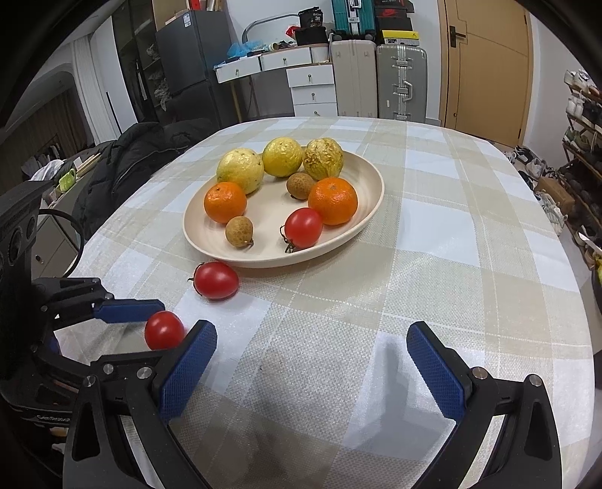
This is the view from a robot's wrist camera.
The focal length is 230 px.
<question>What depth would a depth sensor at the camera report for the spot at column 415, row 115?
A. 2.893 m
B. 1.330 m</question>
<answer>B. 1.330 m</answer>
<question>Seen from the camera, which is farther off, the spot at column 342, row 209 or the spot at column 378, row 145?
A. the spot at column 378, row 145
B. the spot at column 342, row 209</question>
<answer>A. the spot at column 378, row 145</answer>
<question>If I'm looking through this camera, how far away is the spot at column 401, row 440?
A. 0.086 m
B. 0.133 m</question>
<answer>A. 0.086 m</answer>
<question>Using depth, how far is the spot at column 415, row 115 from the spot at column 367, row 401?
A. 1.831 m
B. 0.953 m</question>
<answer>A. 1.831 m</answer>
<question>need distance the spot at column 401, row 440 to the spot at column 342, row 209
A. 0.034 m
B. 0.163 m
C. 0.075 m
D. 0.016 m</question>
<answer>B. 0.163 m</answer>
<question>Okay, the spot at column 192, row 314 versus the spot at column 367, row 401: which one's closer to the camera?
A. the spot at column 192, row 314
B. the spot at column 367, row 401</question>
<answer>B. the spot at column 367, row 401</answer>
